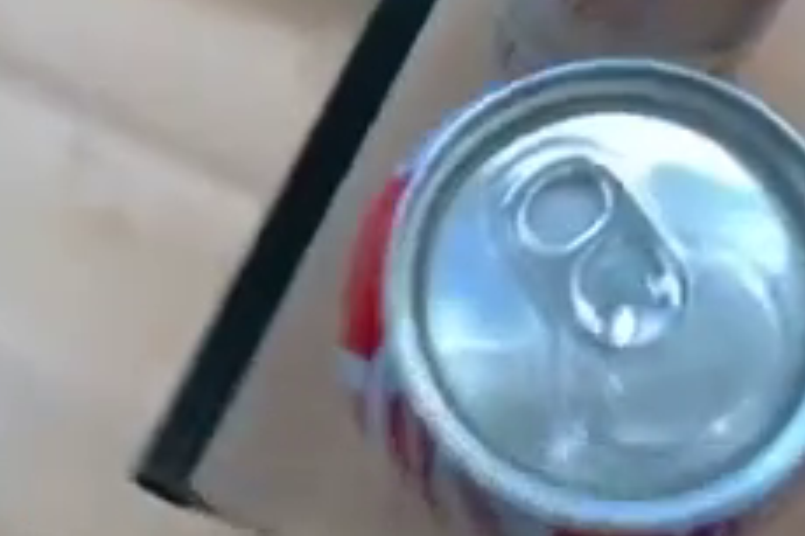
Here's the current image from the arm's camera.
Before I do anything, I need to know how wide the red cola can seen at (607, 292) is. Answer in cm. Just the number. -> 6.1
